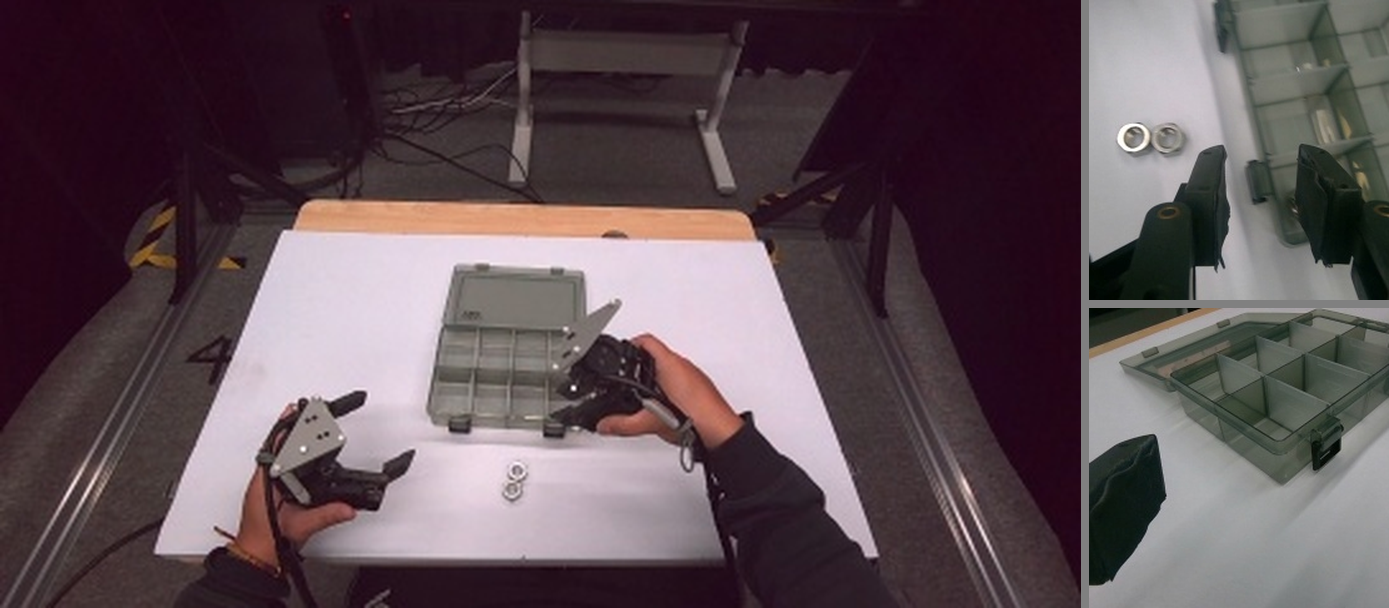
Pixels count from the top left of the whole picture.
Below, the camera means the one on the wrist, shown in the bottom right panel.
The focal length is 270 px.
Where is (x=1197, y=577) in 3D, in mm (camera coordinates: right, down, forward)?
(-22, 63, 147)

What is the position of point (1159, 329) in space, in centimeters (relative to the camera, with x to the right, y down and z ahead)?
(-12.3, -20.2, 44.2)

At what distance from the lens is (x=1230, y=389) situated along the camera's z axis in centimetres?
25.7

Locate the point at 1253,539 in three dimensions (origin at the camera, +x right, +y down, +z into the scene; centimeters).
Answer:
(0.9, 4.7, 15.7)

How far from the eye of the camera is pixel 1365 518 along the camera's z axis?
15.3 cm

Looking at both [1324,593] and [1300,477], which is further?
[1300,477]

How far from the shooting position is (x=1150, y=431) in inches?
9.81

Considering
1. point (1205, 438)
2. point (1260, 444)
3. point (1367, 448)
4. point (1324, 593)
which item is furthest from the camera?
point (1205, 438)

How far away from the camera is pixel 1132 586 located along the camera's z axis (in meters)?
0.150

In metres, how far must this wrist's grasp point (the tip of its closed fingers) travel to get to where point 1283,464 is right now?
0.066

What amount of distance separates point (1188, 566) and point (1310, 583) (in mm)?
66

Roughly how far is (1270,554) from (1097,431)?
200mm

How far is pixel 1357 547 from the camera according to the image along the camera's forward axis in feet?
0.465

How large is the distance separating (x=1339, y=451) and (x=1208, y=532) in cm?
10.4

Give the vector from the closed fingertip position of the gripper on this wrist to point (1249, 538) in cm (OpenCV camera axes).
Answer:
(-1.1, 5.1, 5.1)

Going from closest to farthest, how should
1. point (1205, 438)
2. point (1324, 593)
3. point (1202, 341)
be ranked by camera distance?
point (1324, 593) → point (1205, 438) → point (1202, 341)

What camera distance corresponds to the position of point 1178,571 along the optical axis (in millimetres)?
151

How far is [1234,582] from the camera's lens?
0.462ft

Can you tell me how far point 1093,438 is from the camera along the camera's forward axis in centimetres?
25.3

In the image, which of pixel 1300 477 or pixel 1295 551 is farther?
pixel 1300 477

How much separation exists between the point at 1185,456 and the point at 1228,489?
52mm

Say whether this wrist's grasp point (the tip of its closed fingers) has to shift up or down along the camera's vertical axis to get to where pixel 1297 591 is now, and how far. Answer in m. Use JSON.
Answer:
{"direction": "down", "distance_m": 0.071}

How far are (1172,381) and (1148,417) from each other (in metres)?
0.055

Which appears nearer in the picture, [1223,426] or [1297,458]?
[1297,458]

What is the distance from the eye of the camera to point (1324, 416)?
165 mm

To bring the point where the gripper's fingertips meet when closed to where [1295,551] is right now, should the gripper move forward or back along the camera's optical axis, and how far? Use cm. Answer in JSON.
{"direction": "forward", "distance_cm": 4.1}

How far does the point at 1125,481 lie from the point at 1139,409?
0.731 feet
